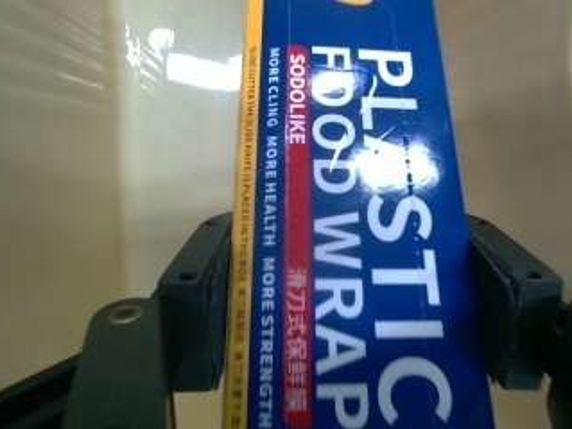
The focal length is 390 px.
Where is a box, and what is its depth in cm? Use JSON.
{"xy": [354, 331], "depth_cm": 7.8}
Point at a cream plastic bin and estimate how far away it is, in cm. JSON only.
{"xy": [81, 90], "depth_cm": 16.2}
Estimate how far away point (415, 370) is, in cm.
7.6
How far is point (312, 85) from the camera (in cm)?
9.3
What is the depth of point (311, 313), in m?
0.078
